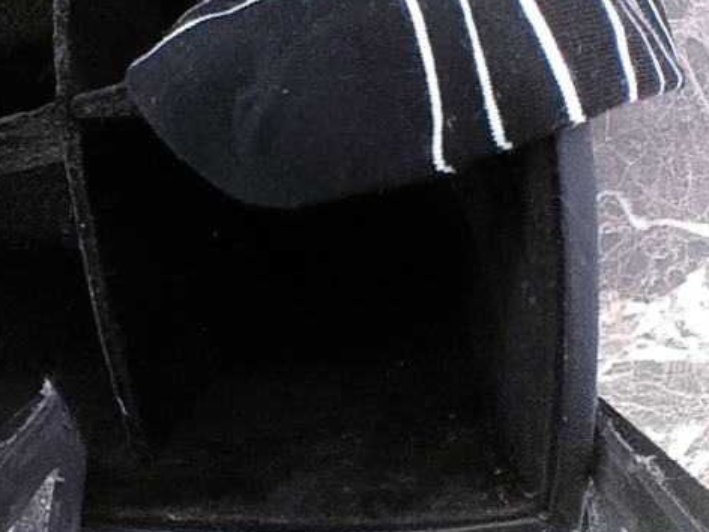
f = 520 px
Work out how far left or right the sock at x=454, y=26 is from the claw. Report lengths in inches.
0.7 in to the right
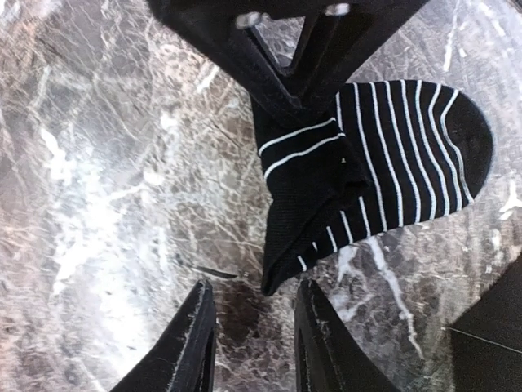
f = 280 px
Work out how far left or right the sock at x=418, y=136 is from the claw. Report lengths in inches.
3.4 in to the right
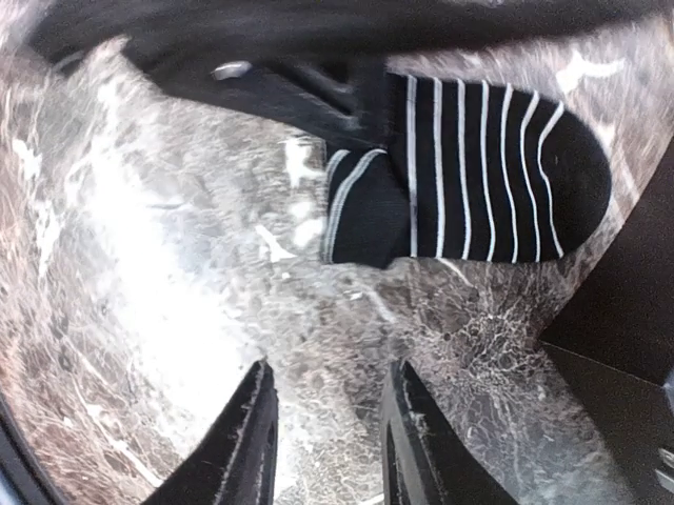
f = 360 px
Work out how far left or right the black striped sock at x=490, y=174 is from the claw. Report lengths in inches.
2.6 in to the right
